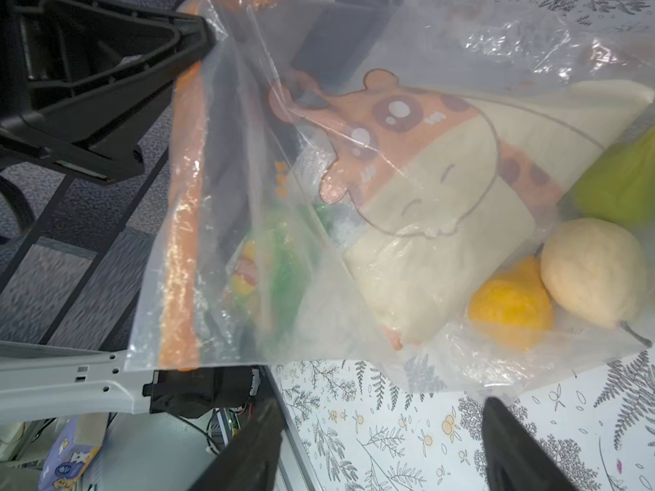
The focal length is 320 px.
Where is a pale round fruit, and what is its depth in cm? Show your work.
Position in the image: (592, 258)
Edges: (576, 315), (612, 224)
Size in pixels = √((612 − 576)² + (315 − 224)²) = 98 px
True size ≈ 5.7 cm
Depth = focal length × true size / size in pixels = 320 × 5.7 / 98 = 18.6 cm
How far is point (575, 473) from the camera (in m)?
0.26
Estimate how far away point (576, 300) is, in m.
0.20
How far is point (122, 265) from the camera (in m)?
0.61
